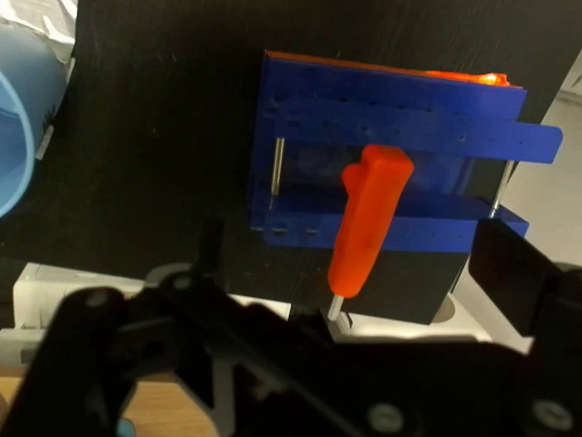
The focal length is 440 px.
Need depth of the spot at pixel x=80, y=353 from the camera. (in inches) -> 3.2
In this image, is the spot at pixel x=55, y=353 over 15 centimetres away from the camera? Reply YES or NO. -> NO
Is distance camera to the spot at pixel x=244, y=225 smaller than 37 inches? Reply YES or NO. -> YES
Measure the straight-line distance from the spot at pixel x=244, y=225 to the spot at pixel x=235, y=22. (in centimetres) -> 16.3
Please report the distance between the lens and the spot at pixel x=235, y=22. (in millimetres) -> 327
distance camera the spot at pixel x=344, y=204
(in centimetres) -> 34.7
